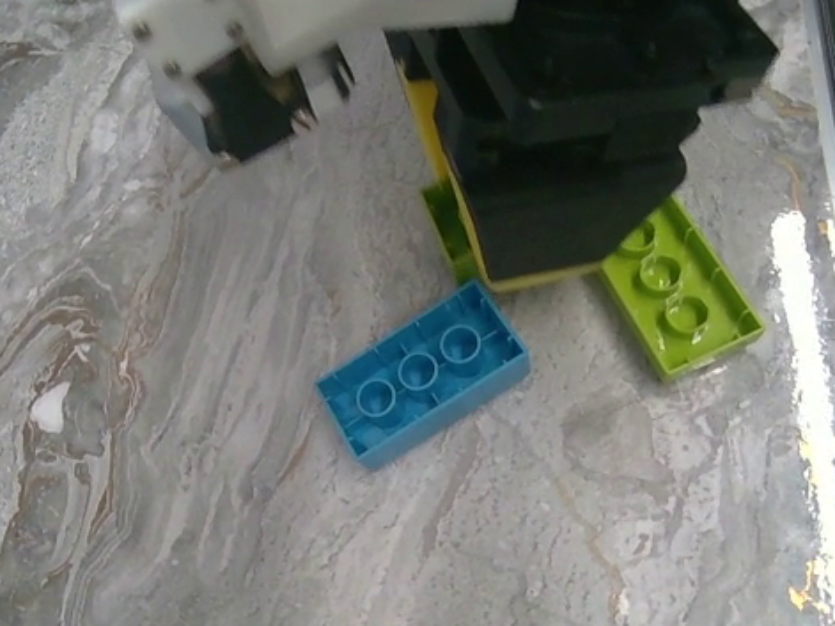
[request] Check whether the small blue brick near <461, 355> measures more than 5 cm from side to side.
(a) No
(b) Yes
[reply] (a)
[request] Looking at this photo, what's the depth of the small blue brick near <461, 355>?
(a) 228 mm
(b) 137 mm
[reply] (a)
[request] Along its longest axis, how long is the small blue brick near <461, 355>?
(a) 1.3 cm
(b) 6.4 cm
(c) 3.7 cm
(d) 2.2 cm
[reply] (b)
